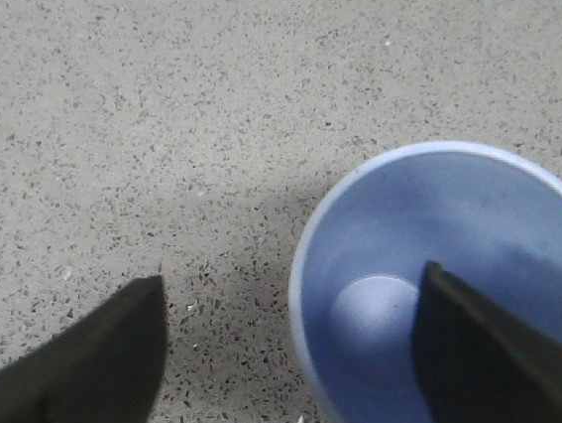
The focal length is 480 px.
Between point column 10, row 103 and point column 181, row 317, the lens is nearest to point column 181, row 317.
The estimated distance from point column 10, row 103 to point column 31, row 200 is 2 inches.
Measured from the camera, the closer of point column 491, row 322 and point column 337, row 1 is point column 491, row 322.
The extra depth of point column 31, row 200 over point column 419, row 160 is 4 inches.
